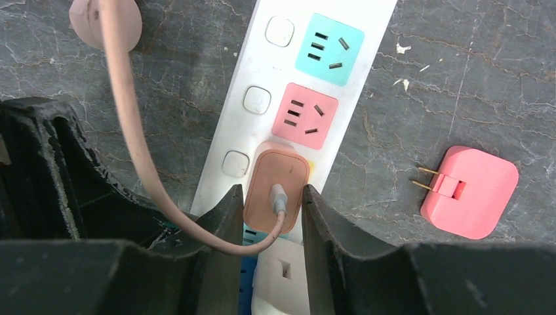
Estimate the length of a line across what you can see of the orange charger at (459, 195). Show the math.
Physical size ≈ 6.5 cm
Edges: (447, 231), (477, 149)
Size in the image = √((477 - 447)² + (231 - 149)²) = 87 px
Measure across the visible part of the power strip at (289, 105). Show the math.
Physical size ≈ 7.7 cm
Edges: (230, 86), (347, 124)
Size in the image = √((347 - 230)² + (124 - 86)²) = 123 px
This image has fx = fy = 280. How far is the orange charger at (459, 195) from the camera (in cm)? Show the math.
Distance from the camera = focal length × physical size / size in the image = 280 × 6.5 / 87 = 20.9 cm
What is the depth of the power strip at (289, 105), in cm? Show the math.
Distance from the camera = focal length × physical size / size in the image = 280 × 7.7 / 123 = 17.5 cm
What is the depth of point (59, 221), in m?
0.10
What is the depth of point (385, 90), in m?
0.21
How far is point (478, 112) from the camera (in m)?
0.21
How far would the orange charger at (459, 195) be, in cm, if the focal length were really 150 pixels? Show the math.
Distance from the camera = focal length × physical size / size in the image = 150 × 6.5 / 87 = 11.2 cm
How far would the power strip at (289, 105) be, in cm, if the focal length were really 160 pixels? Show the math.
Distance from the camera = focal length × physical size / size in the image = 160 × 7.7 / 123 = 10.0 cm
